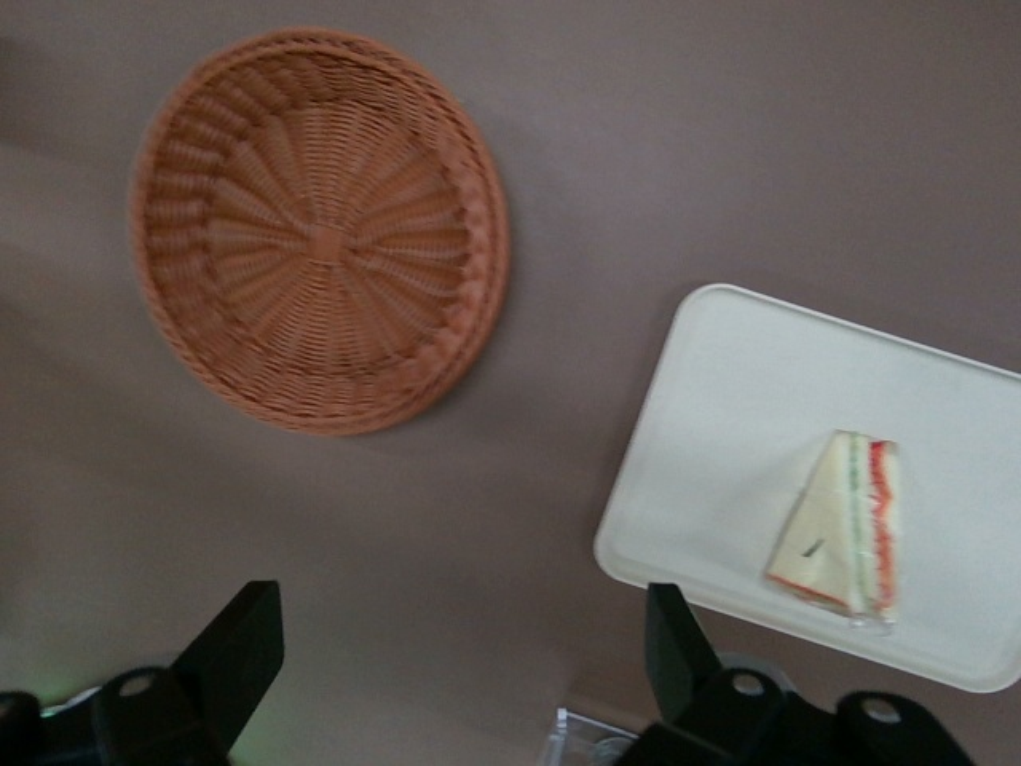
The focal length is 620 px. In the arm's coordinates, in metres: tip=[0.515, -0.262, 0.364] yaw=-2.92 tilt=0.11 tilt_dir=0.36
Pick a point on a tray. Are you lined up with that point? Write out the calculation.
Tray: pixel (760, 374)
Spot straight below the gripper: (543, 376)
Error right in the image ≈ 0.175 m
Error up in the image ≈ 0.003 m
Image right, in the arm's axes = (cos(yaw), sin(yaw)) = (cos(-2.92), sin(-2.92)) = (-0.976, -0.220)
Image up, in the arm's axes = (-sin(yaw), cos(yaw)) = (0.220, -0.976)
Move = error right × image right + error up × image up = 0.175 × (-0.976, -0.220) + 0.003 × (0.220, -0.976) = (-0.170, -0.041) m
New position = tip + move = (0.515, -0.262) + (-0.170, -0.041) = (0.345, -0.303) m
Distance to move = √((-0.170)² + (-0.041)²) = 0.175 m
Lined up (within 0.02 m)? 0.175 ≥ 0.02, so no
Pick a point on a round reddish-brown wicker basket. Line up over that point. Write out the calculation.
Round reddish-brown wicker basket: pixel (321, 211)
Spot straight below the gripper: (543, 376)
Error right in the image ≈ -0.176 m
Error up in the image ≈ 0.135 m
Image right, in the arm's axes = (cos(yaw), sin(yaw)) = (cos(-2.92), sin(-2.92)) = (-0.976, -0.220)
Image up, in the arm's axes = (-sin(yaw), cos(yaw)) = (0.220, -0.976)
Move = error right × image right + error up × image up = -0.176 × (-0.976, -0.220) + 0.135 × (0.220, -0.976) = (0.201, -0.093) m
New position = tip + move = (0.515, -0.262) + (0.201, -0.093) = (0.716, -0.355) m
Distance to move = √(0.201² + (-0.093)²) = 0.221 m
Lined up before the move (within 0.02 m)? 0.221 ≥ 0.02, so no
